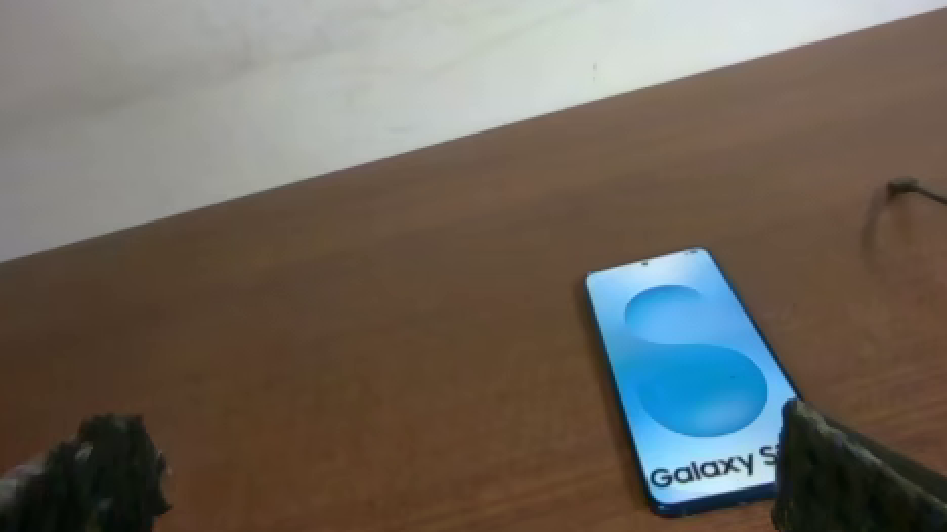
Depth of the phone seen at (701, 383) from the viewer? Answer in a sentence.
From the viewpoint of this photo, the phone seen at (701, 383) is 30.1 cm away.
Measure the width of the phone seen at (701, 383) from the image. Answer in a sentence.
From the image, the width of the phone seen at (701, 383) is estimated at 7.2 cm.
